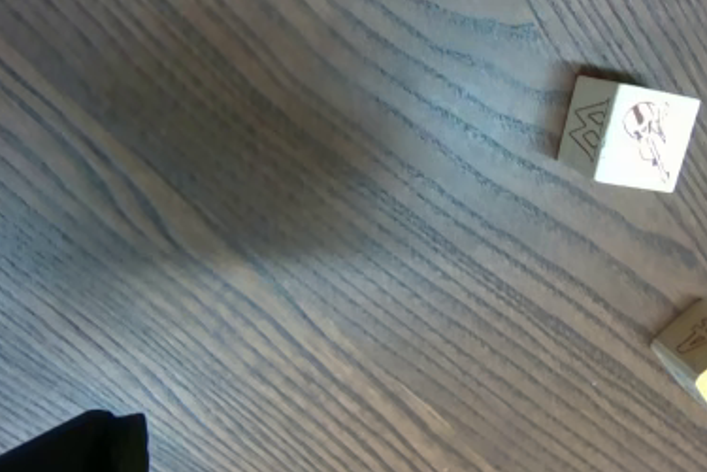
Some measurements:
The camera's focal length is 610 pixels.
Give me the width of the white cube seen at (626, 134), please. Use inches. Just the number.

1.5

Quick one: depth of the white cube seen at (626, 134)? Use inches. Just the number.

7.4

